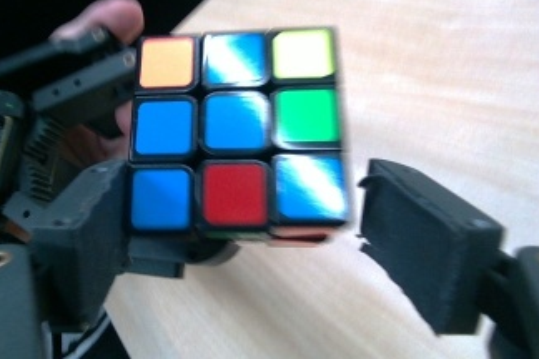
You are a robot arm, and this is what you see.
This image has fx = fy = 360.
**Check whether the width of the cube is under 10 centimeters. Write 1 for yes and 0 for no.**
1

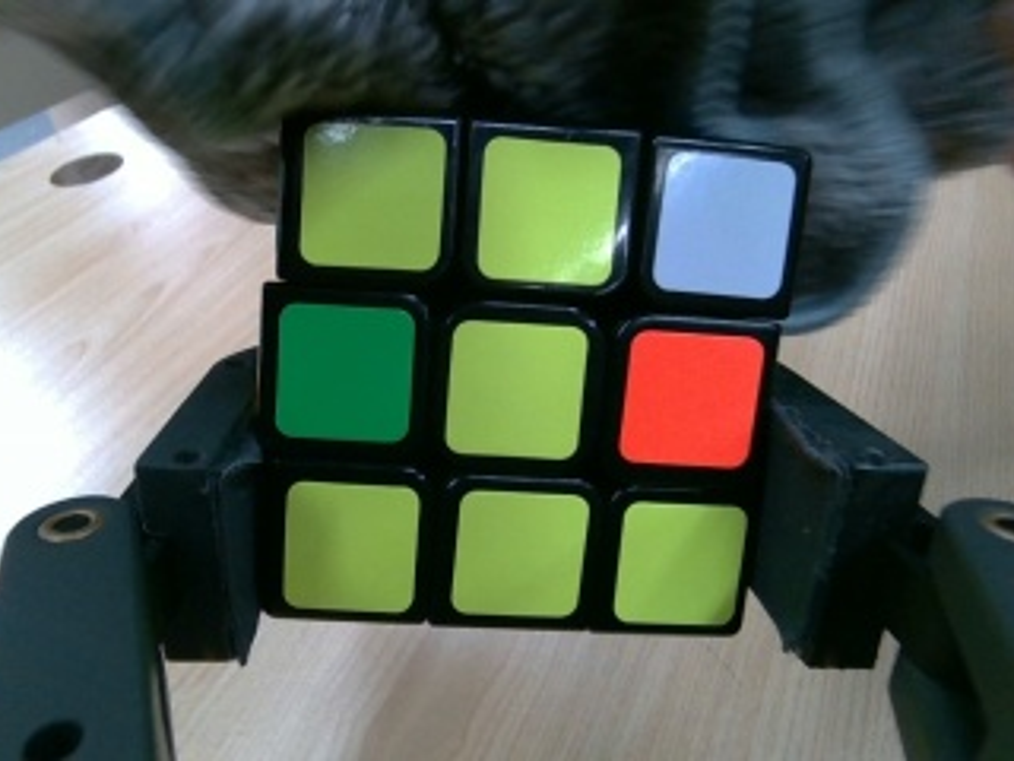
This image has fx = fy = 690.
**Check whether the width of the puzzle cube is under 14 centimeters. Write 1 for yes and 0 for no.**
1

